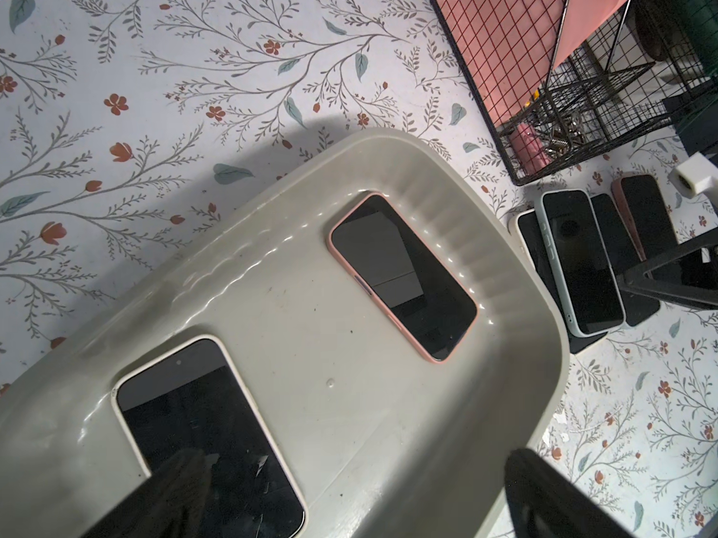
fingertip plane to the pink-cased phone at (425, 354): 0.164 m
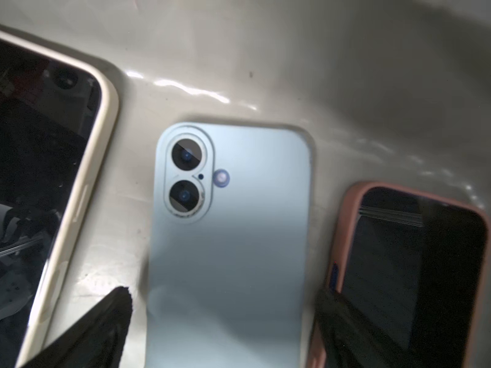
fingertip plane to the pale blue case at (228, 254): 0.010 m
